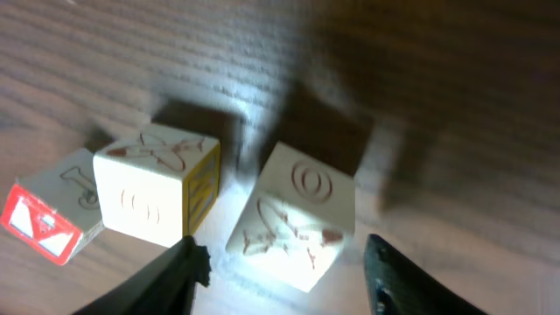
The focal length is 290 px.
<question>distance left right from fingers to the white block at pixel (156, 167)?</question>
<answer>Estimate: 3.7 centimetres left.</answer>
